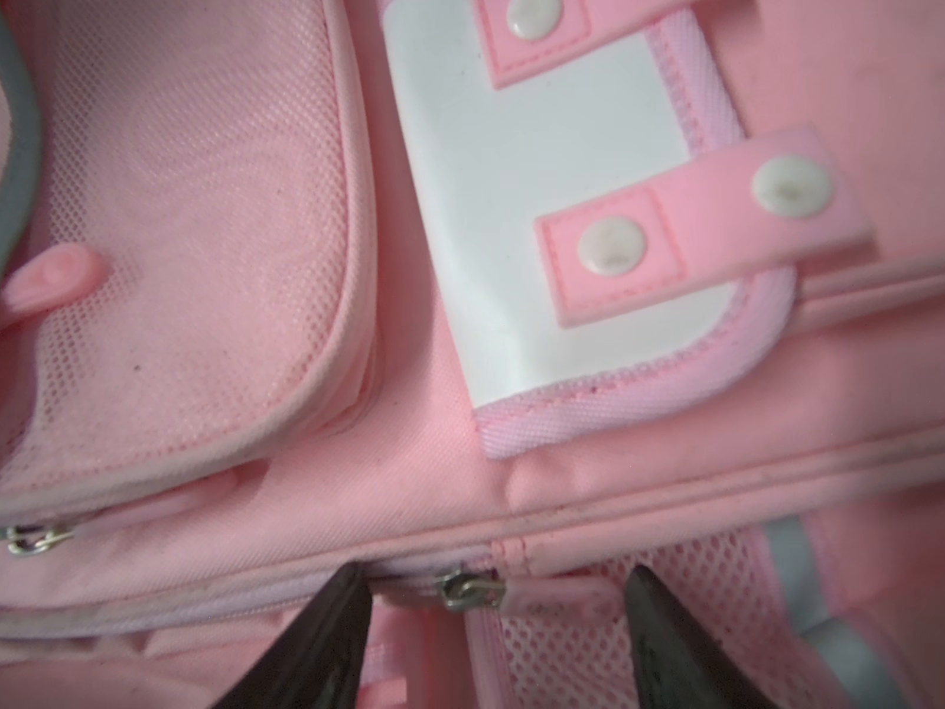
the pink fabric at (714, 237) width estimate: 1in
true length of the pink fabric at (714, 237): 2in
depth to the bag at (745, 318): 3in
